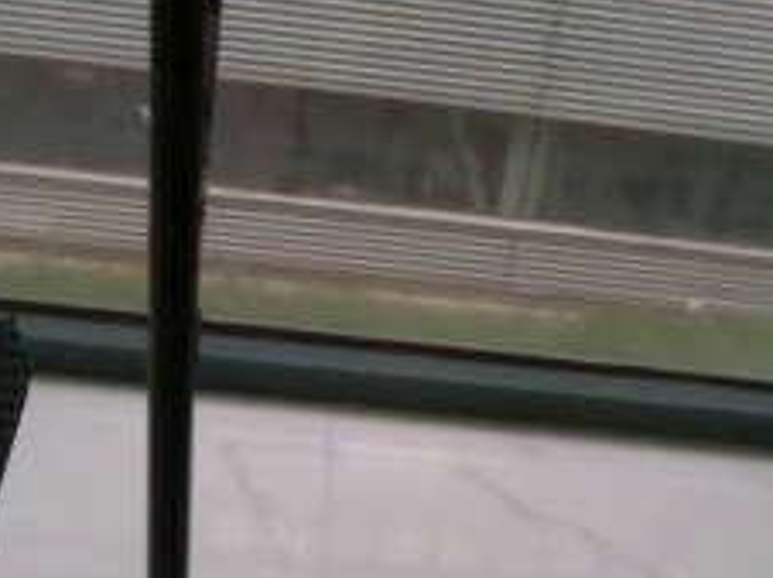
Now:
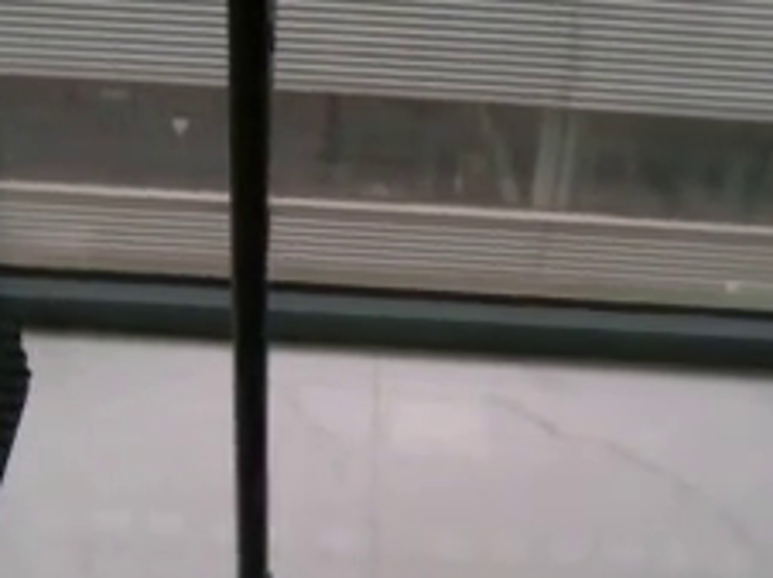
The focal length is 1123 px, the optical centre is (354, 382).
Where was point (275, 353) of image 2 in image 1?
[220, 407]
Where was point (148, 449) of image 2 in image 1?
[67, 520]
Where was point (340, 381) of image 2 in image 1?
[289, 442]
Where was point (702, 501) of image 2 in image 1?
out of view
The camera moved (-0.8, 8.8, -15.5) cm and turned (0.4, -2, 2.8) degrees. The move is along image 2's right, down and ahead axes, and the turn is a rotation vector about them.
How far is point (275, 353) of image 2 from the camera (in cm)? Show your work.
Match in image 1: (220, 407)
Lens distortion: small
With the camera's turn undone = (220, 407) rotated by (-0.4, 2, -2.8) degrees = (261, 420)
Disparity in y = 420 − 353 = 67 px
Pixels from centre = 420 − 382 = 38 px
Depth = (focal length × move down − pixels from centre × move ahead) / disparity = (1123 × 8.8 − 38 × (-15.5)) / 67 = (9882.4 − (-589)) / 67 = 10471.4 / 67 = 156.3 cm
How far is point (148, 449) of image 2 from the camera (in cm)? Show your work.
Match in image 1: (67, 520)
Lens distortion: small
With the camera's turn undone = (67, 520) rotated by (-0.4, 2, -2.8) degrees = (115, 540)
Disparity in y = 540 − 449 = 91 px
Pixels from centre = 540 − 382 = 158 px
Depth = (focal length × move down − pixels from centre × move ahead) / disparity = (1123 × 8.8 − 158 × (-15.5)) / 91 = (9882.4 − (-2449)) / 91 = 12331.4 / 91 = 135.5 cm
